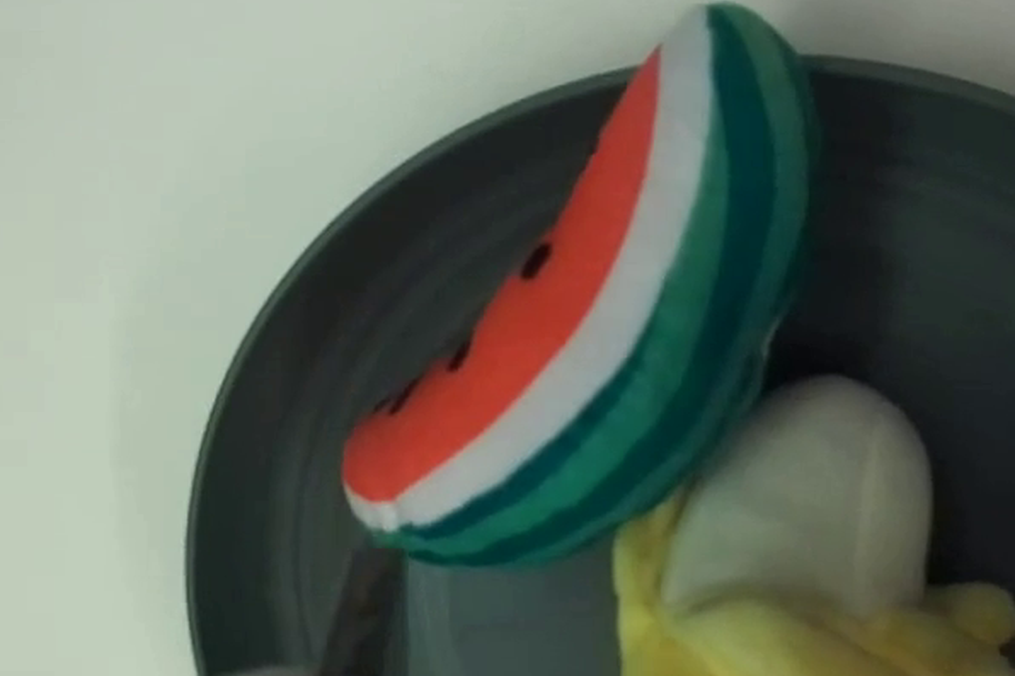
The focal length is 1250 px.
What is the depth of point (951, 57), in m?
0.25
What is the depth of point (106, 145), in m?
0.31
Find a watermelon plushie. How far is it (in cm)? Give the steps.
Position in the image: (562, 419)
Endpoints: (437, 562), (808, 93)
Size in pixels = √((808 − 437)² + (562 − 93)²) = 598 px
Actual size ≈ 11.2 cm
Depth = focal length × actual size ÷ size in pixels = 1250 × 11.2 ÷ 598 = 23.4 cm
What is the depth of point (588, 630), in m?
0.30
